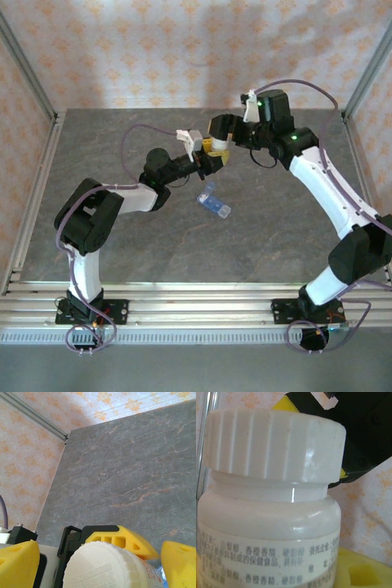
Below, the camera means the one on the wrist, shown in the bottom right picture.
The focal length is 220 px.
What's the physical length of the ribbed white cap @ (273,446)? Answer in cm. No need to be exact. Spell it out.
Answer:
Four centimetres
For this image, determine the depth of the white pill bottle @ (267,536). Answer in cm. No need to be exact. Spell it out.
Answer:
Five centimetres
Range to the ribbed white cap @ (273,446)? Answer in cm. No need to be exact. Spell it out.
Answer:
Five centimetres
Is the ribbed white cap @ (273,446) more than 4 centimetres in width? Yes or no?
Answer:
No
